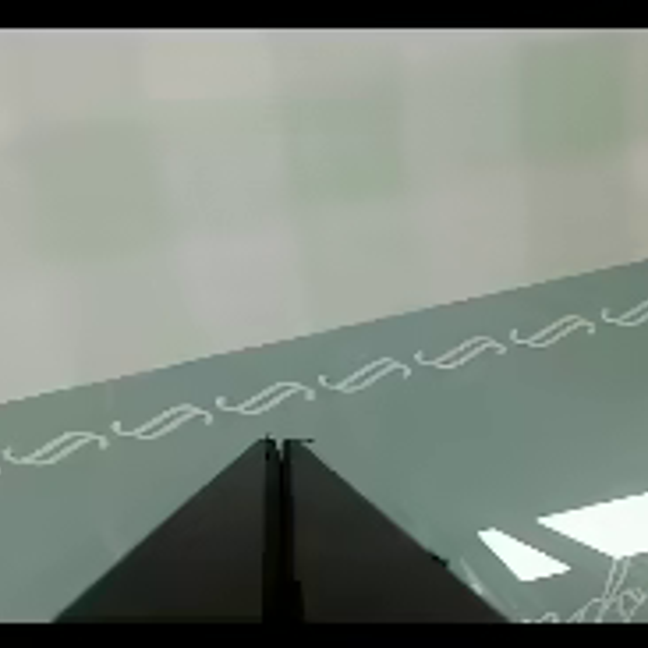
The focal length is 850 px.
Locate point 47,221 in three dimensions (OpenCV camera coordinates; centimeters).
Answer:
(-8.4, -3.1, 25.8)

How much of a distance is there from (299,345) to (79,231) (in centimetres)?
8.0

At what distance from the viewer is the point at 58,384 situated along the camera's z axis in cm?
27.0

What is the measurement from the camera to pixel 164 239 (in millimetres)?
267

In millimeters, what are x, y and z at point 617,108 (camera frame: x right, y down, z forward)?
(100, -73, 294)

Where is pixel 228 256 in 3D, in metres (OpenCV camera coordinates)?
(-0.031, -0.022, 0.274)

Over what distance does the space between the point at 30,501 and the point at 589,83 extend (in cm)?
23.2

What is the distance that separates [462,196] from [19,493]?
0.580 feet

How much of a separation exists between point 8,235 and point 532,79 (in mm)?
175

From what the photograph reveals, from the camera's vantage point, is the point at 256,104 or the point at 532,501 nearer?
the point at 256,104

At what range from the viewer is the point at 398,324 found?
29.3 cm

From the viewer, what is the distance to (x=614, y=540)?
1.100 feet

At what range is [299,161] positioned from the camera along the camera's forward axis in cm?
27.2

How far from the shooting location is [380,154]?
0.278 m

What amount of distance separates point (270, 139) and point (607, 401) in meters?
0.159

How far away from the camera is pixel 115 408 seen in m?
0.276

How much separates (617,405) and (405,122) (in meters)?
0.135

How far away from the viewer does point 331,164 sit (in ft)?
0.901

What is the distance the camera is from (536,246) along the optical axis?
0.980 ft

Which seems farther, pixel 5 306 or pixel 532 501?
pixel 532 501
